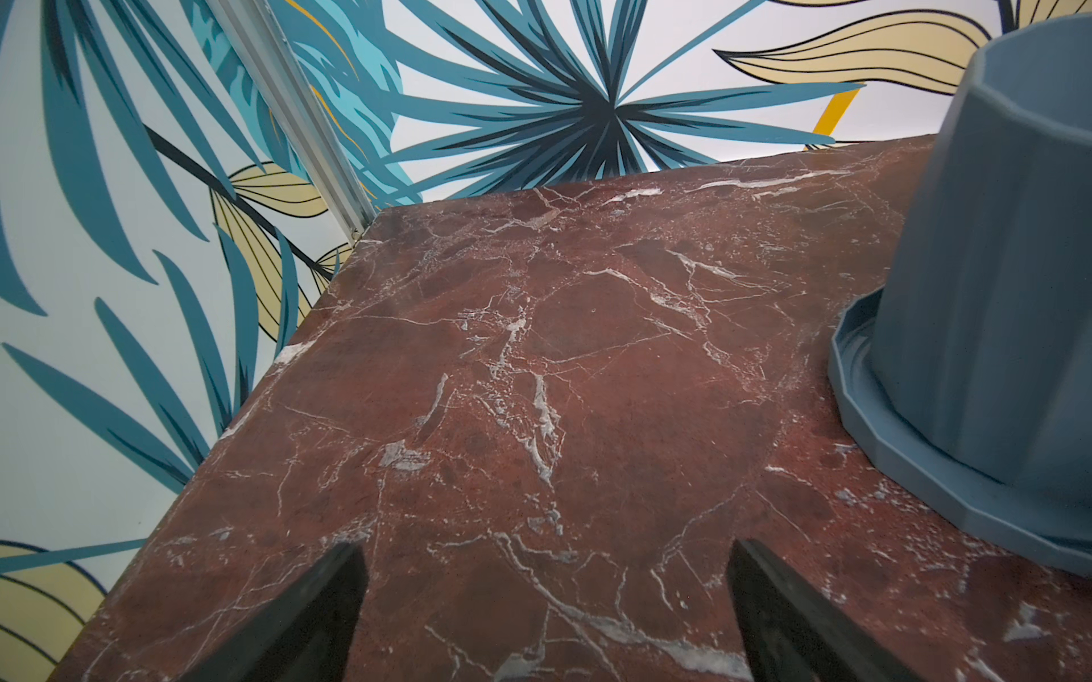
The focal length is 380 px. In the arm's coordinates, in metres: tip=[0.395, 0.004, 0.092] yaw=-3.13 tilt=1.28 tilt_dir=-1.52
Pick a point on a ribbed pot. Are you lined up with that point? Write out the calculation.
Ribbed pot: pixel (984, 320)
Spot straight below the gripper: (575, 632)
Error right in the image ≈ 0.141 m
Error up in the image ≈ 0.056 m
Image right, in the arm's axes = (cos(yaw), sin(yaw)) = (cos(-3.13), sin(-3.13)) = (-1.000, -0.012)
Image up, in the arm's axes = (-sin(yaw), cos(yaw)) = (0.012, -1.000)
Move = error right × image right + error up × image up = 0.141 × (-1.000, -0.012) + 0.056 × (0.012, -1.000) = (-0.140, -0.058) m
New position = tip + move = (0.395, 0.004) + (-0.140, -0.058) = (0.255, -0.054) m
Length of the move = √((-0.140)² + (-0.058)²) = 0.152 m
Lined up (within 0.02 m)? 0.152 ≥ 0.02, so no
